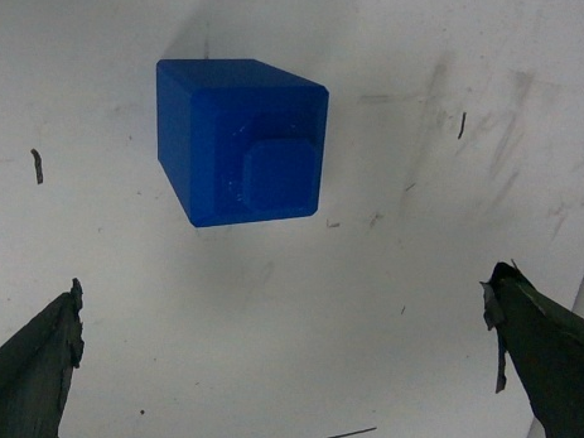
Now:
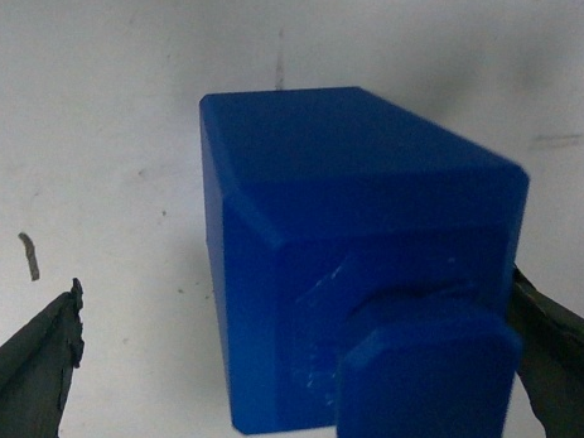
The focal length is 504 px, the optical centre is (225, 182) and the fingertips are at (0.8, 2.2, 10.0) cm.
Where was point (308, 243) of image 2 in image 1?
[228, 116]
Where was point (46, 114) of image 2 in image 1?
[54, 68]
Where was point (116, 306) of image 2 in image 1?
[96, 202]
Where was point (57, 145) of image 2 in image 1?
[61, 89]
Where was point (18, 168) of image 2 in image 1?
[33, 104]
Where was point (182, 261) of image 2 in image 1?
[141, 172]
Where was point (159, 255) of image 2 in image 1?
[126, 167]
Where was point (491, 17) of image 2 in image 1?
[331, 20]
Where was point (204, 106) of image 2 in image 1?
[161, 64]
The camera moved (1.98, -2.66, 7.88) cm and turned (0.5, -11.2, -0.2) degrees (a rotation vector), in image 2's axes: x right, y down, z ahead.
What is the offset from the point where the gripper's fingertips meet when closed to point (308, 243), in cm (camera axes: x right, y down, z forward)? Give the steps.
Match in image 1: (228, 116)
Lens distortion: small
With the camera's turn undone = (228, 116) rotated by (-0.5, 11.2, 0.2) degrees = (328, 119)
Shift in y = 119 − 243 = -124 px
Pixels from centre = 119 − 182 = -63 px
Depth = (focal length × move down − pixels from centre × move ahead) ÷ shift = (504 × (-2.66) − (-63) × 7.88) ÷ (-124) = (-1340.64 − (-496.44)) ÷ (-124) = -844.2 ÷ (-124) = 6.8 cm
Right of the camera = (x − centre x) × depth ÷ focal length = (308 − 225) × 6.8 ÷ 504 = 1.1 cm
Down from the camera = (y − centre y) × depth ÷ focal length = (243 − 182) × 6.8 ÷ 504 = 0.8 cm
Offset = (right, down, depth) − fingertips = (1.1, 0.8, 6.8) − (0.8, 2.2, 10.0) = (0.3, -1.4, -3.2) cm
Is that point where the fingertips would close? no
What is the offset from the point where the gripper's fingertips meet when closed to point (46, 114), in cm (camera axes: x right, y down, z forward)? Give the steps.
Match in image 1: (54, 68)
Lens distortion: small
With the camera's turn undone = (54, 68) rotated by (-0.5, 11.2, 0.2) degrees = (159, 77)
Shift in x = 159 − 46 = 113 px
Pixels from centre = 159 − 225 = -66 px
Depth = (focal length × move right − pixels from centre × move ahead) ÷ shift = (504 × 1.98 − (-66) × 7.88) ÷ 113 = (997.92 − (-520.08)) ÷ 113 = 1518 ÷ 113 = 13.4 cm
Right of the camera = (x − centre x) × depth ÷ focal length = (46 − 225) × 13.4 ÷ 504 = -4.8 cm
Down from the camera = (y − centre y) × depth ÷ focal length = (114 − 182) × 13.4 ÷ 504 = -1.8 cm
Offset = (right, down, depth) − fingertips = (-4.8, -1.8, 13.4) − (0.8, 2.2, 10.0) = (-5.6, -4.0, 3.4) cm
Is that point where the fingertips would close? no
